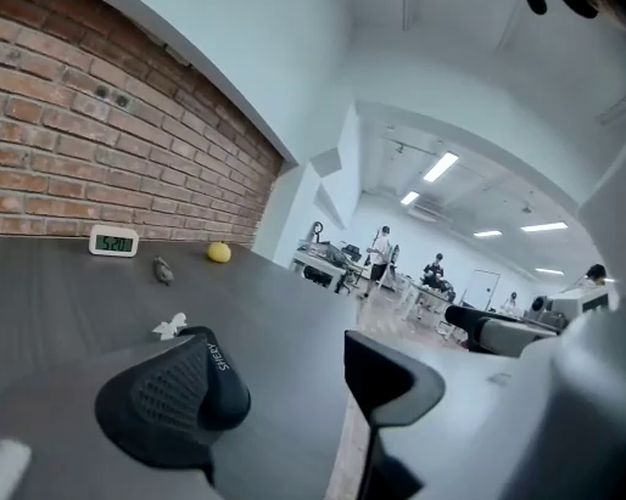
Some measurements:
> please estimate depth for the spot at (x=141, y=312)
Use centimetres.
It's 25.2 centimetres away.
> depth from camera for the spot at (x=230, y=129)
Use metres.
It's 0.712 metres away.
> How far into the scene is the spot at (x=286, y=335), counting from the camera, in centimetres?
Maybe 43.3 centimetres.
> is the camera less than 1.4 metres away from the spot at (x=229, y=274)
Yep.
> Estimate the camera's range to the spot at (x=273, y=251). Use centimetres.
Somewhere near 130.5 centimetres.
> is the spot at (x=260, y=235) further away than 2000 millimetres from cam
Nope.
